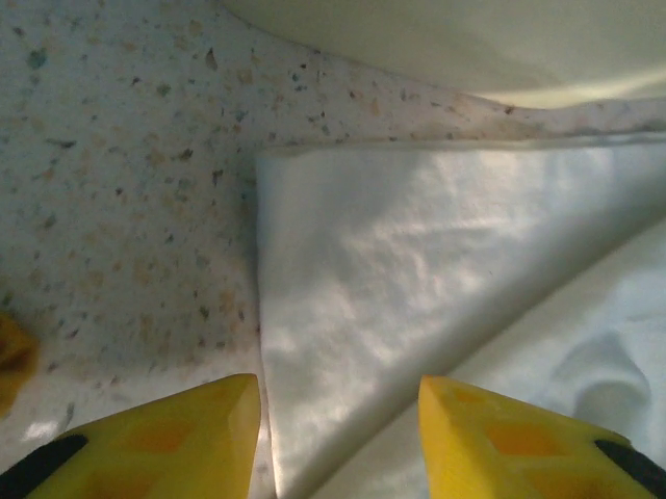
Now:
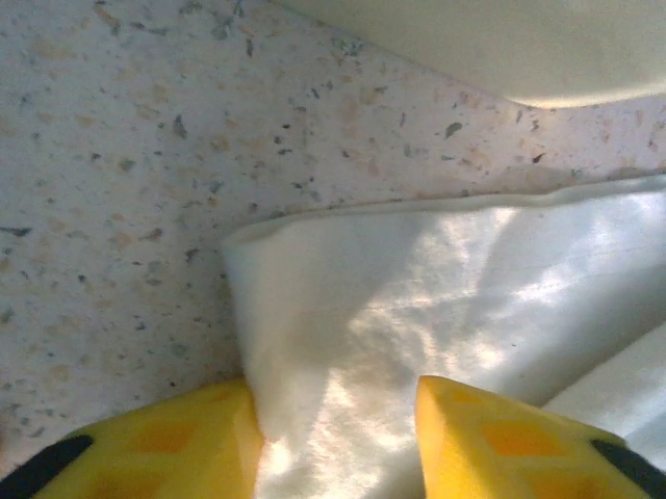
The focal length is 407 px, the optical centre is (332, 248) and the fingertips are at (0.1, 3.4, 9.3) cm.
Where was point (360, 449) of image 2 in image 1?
[359, 358]
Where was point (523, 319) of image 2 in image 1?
[499, 251]
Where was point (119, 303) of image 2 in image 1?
[151, 216]
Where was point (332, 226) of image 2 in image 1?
[346, 154]
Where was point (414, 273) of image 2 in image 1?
[412, 203]
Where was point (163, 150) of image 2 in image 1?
[196, 79]
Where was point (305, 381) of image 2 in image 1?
[313, 292]
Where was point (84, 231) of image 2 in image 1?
[123, 148]
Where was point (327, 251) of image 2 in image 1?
[336, 178]
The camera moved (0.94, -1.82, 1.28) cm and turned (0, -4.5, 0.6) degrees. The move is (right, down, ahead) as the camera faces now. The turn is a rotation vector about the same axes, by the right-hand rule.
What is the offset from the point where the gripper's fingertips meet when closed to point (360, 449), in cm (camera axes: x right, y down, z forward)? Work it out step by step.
Match in image 1: (359, 358)
Lens distortion: small
Without the rotation = (359, 358) rotated by (0, 4.5, -0.6) degrees = (393, 358)
Shift in y = 358 - 449 = -91 px
Pixels from centre = 358 - 248 = 110 px
Depth = (focal length * move down - pixels from centre * move ahead) / shift = (407 * (-1.82) - 110 * 1.28) / (-91) = (-740.74 - 140.8) / (-91) = -881.54 / (-91) = 9.7 cm
Right of the camera = (x - centre x) * depth / focal length = (360 - 332) * 9.7 / 407 = 0.7 cm
Down from the camera = (y - centre y) * depth / focal length = (449 - 248) * 9.7 / 407 = 4.8 cm
From the fingertips = (right, down, depth) - fingertips = (0.7, 4.8, 9.7) - (0.1, 3.4, 9.3) = (0.6, 1.4, 0.4) cm
Between the fingers? maybe
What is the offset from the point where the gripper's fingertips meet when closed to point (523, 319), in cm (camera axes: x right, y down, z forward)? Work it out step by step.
Match in image 1: (499, 251)
Lens distortion: small
Without the rotation = (499, 251) rotated by (0, 4.5, -0.6) degrees = (538, 249)
Shift in y = 249 - 319 = -70 px
Pixels from centre = 249 - 248 = 1 px
Depth = (focal length * move down - pixels from centre * move ahead) / shift = (407 * (-1.82) - 1 * 1.28) / (-70) = (-740.74 - 1.28) / (-70) = -742.02 / (-70) = 10.6 cm
Right of the camera = (x - centre x) * depth / focal length = (523 - 332) * 10.6 / 407 = 5.0 cm
Down from the camera = (y - centre y) * depth / focal length = (319 - 248) * 10.6 / 407 = 1.8 cm
From the fingertips = (right, down, depth) - fingertips = (5.0, 1.8, 10.6) - (0.1, 3.4, 9.3) = (4.9, -1.6, 1.3) cm
Between the fingers? no
